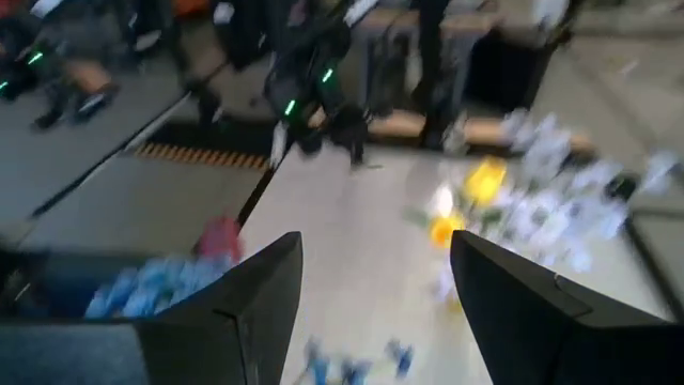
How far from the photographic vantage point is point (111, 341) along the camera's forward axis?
3.4 cm

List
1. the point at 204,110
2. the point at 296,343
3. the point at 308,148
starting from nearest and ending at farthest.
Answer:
the point at 296,343 < the point at 308,148 < the point at 204,110

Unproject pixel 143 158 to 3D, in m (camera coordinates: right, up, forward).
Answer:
(-1.269, 0.208, 2.215)

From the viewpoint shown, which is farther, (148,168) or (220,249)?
(148,168)

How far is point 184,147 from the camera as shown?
2294 millimetres

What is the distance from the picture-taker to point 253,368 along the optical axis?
64 mm

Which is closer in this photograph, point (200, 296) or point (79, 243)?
point (200, 296)

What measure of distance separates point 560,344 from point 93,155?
277.8cm

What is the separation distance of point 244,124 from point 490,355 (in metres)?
0.951

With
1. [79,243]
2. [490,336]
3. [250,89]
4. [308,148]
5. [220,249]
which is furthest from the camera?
[250,89]

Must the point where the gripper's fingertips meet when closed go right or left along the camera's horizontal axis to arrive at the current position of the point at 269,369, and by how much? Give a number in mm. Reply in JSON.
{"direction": "left", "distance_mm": 26}

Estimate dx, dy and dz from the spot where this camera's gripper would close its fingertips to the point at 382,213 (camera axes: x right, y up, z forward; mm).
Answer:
(73, -26, 590)

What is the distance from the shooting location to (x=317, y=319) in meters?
0.530

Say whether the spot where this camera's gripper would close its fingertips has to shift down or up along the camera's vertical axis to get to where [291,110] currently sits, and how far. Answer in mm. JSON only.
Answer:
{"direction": "up", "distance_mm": 157}

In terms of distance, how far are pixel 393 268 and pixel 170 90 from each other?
9.882 feet

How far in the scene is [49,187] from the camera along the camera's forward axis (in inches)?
79.45

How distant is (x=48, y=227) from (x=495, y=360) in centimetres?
230.4

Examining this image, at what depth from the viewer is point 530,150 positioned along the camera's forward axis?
0.328 metres

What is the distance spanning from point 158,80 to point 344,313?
3.303 metres

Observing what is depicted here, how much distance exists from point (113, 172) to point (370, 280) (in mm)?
2129

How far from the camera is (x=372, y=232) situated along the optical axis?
0.660 metres

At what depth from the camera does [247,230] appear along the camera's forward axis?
0.674 meters

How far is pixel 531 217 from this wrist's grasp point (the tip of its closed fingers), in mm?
212

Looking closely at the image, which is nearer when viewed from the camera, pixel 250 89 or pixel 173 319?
pixel 173 319

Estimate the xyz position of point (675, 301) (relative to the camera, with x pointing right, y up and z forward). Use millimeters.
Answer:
(523, -172, 536)

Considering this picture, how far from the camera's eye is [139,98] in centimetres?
286.4

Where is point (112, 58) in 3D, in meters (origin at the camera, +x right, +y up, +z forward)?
(-2.186, 1.272, 3.282)
